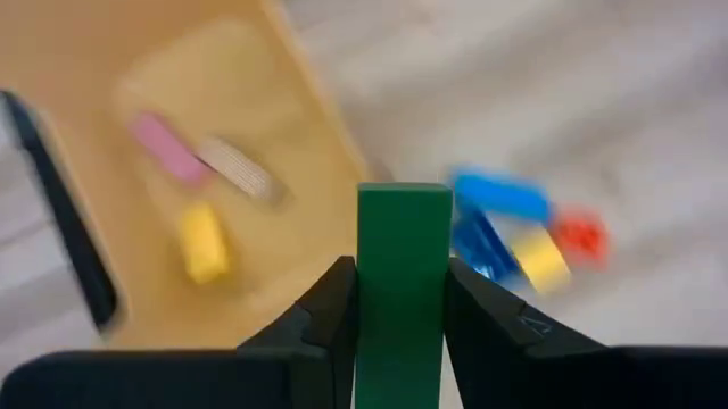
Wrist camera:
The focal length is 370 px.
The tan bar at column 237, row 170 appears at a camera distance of 31.1 cm.
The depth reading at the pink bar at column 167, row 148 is 31.5 cm.
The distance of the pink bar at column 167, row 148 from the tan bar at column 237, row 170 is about 6.5 cm.
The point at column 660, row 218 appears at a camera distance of 30.2 cm.
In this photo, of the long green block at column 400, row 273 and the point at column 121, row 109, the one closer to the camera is the long green block at column 400, row 273.
